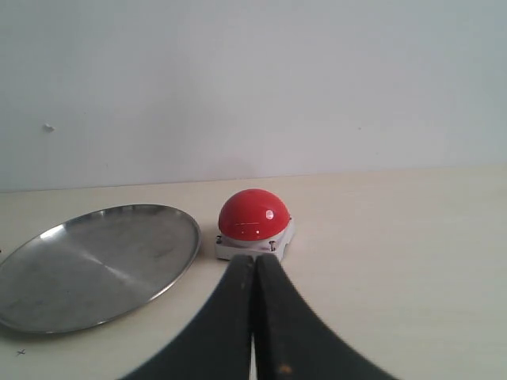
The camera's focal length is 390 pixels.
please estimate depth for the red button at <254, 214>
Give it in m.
Its depth is about 0.47 m.
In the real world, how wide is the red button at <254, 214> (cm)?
Roughly 9 cm.
